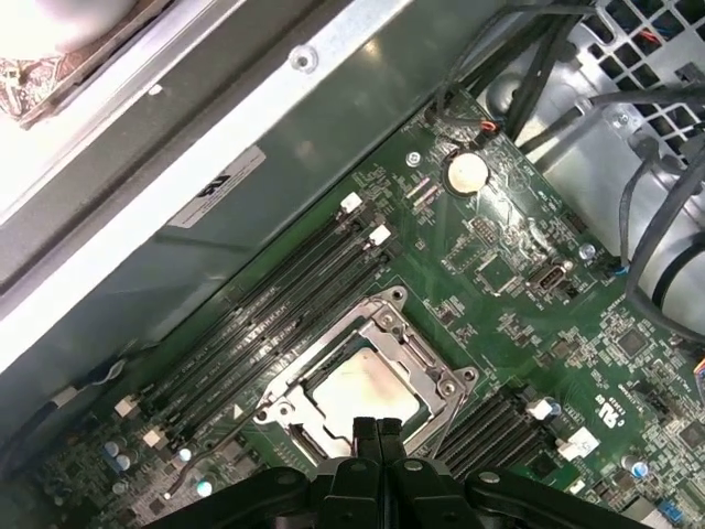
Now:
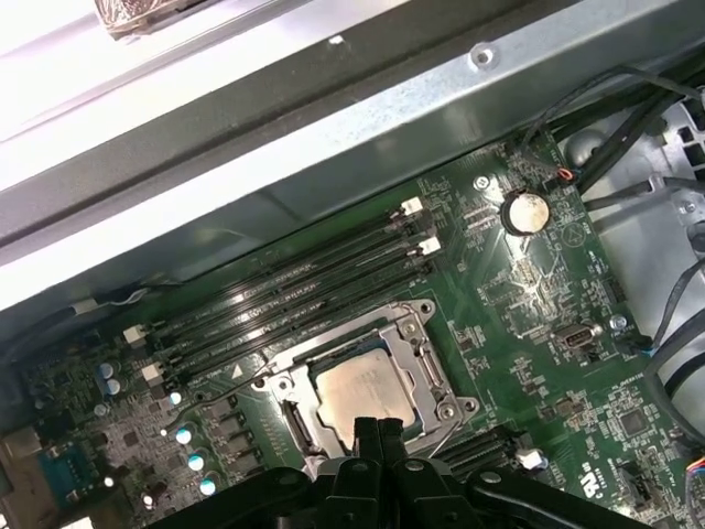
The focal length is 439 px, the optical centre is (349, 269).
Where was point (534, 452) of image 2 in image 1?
[543, 402]
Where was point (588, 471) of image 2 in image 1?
[603, 402]
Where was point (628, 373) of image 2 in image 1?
[612, 297]
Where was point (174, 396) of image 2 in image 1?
[184, 452]
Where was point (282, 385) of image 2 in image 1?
[283, 411]
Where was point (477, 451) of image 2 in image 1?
[489, 417]
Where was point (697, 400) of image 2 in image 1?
[688, 301]
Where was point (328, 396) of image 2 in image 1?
[330, 407]
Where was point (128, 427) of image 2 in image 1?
[150, 495]
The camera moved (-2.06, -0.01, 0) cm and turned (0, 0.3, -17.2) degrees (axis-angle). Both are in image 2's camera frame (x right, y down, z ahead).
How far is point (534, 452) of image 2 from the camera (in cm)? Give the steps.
Match in image 1: (543, 402)
Lens distortion: small
Without the rotation = (543, 402) rotated by (0, -0.3, 17.2) degrees = (492, 453)
Shift in x = 492 - 534 = -42 px
Pixels from centre = 492 - 349 = 143 px
Depth = (focal length · move right - pixels from centre · move ahead) / shift = (439 · (-2.06) - 143 · 0) / (-42) = (-904.34 - 0) / (-42) = -904.34 / (-42) = 21.5 cm
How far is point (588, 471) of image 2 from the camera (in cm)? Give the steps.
Match in image 1: (603, 402)
Lens distortion: small
Without the rotation = (603, 402) rotated by (0, -0.3, 17.2) degrees = (549, 470)
Shift in x = 549 - 588 = -39 px
Pixels from centre = 549 - 349 = 200 px
Depth = (focal length · move right - pixels from centre · move ahead) / shift = (439 · (-2.06) - 200 · 0) / (-39) = (-904.34 - 0) / (-39) = -904.34 / (-39) = 23.2 cm
